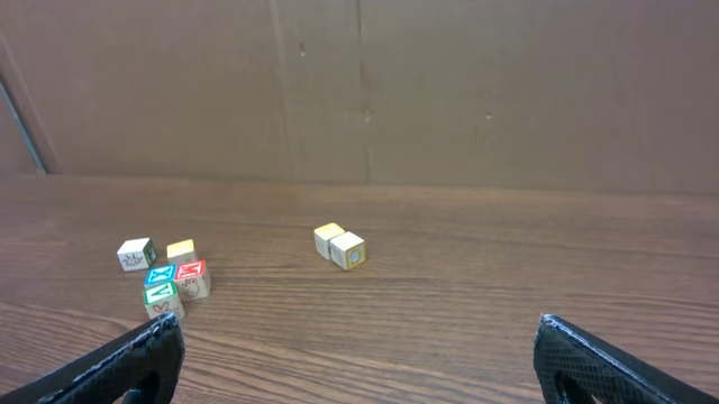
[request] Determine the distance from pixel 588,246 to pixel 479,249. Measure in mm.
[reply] roughly 127mm
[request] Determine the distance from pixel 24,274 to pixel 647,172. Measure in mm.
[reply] roughly 884mm
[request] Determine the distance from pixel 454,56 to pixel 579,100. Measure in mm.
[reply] roughly 190mm
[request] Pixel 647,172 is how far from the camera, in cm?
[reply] roughly 53.7cm
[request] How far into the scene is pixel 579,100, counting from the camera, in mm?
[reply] roughly 521mm
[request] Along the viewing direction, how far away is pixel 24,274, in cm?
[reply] roughly 47.5cm
